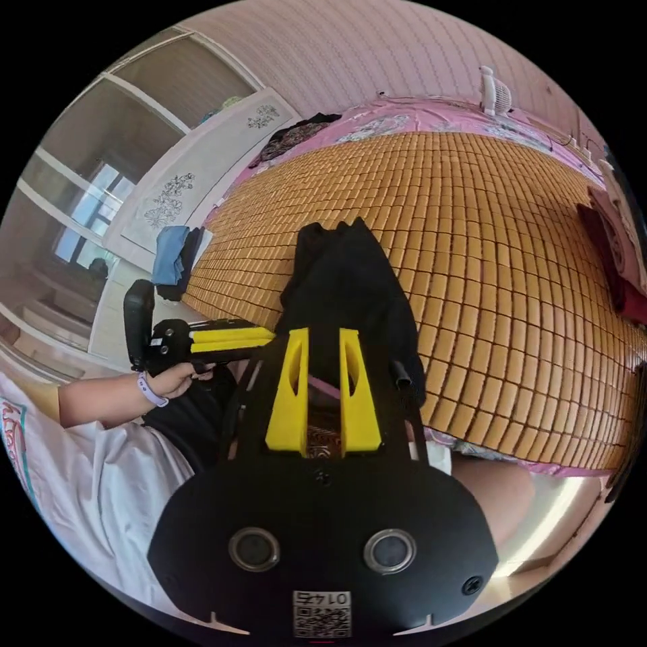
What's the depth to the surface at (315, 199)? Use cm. 39.3cm.
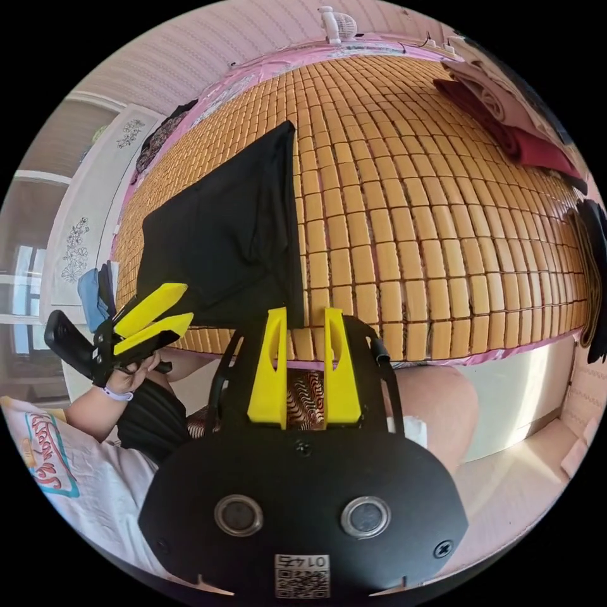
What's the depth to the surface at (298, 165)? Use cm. 17.5cm.
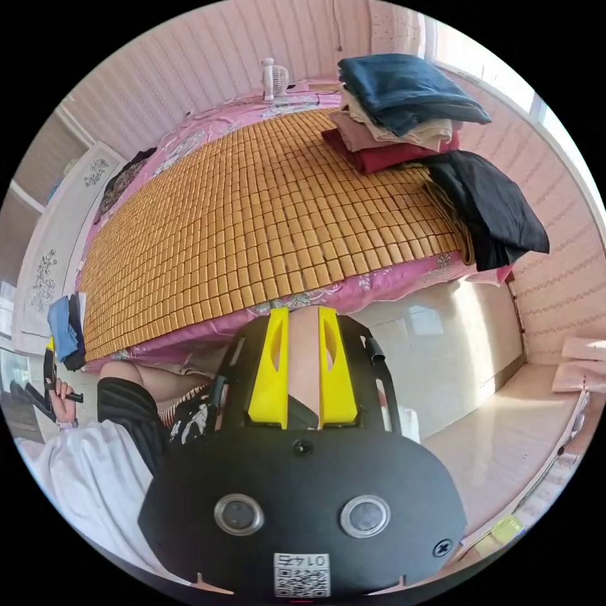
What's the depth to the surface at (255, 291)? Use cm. 28.5cm.
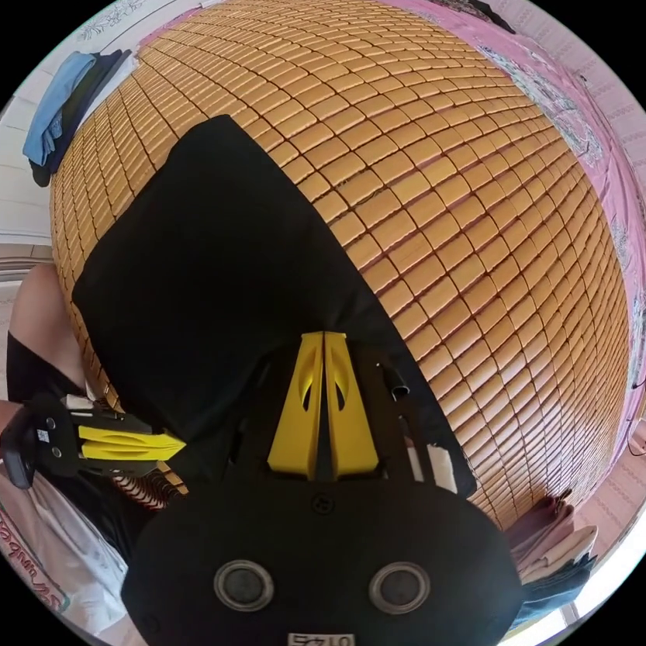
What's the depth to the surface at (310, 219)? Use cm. 15.4cm.
